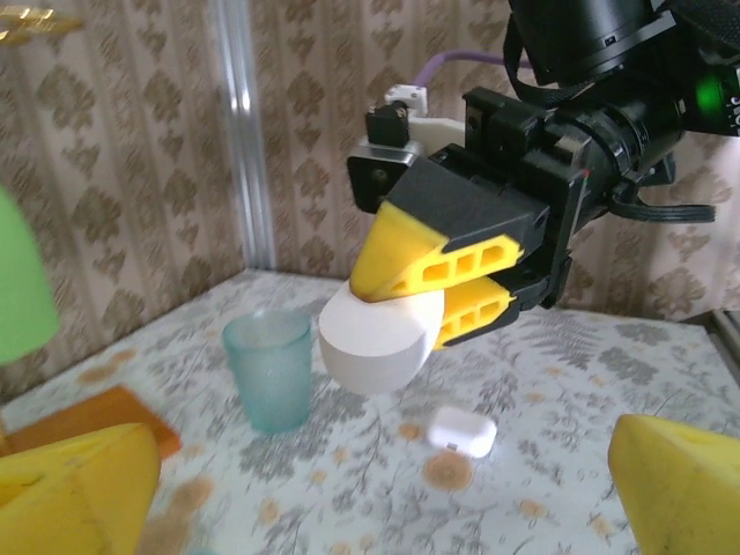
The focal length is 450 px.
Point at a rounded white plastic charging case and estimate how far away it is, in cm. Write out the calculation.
Position in the image: (461, 431)
Endpoints: (429, 422), (494, 441)
Apparent span = √((494 − 429)² + (441 − 422)²) = 68 px
Actual span ≈ 5.6 cm
Distance from the camera = focal length × actual span ÷ apparent span = 450 × 5.6 ÷ 68 = 37.1 cm
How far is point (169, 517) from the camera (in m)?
0.330
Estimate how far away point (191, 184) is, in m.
0.696
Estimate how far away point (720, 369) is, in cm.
48.4
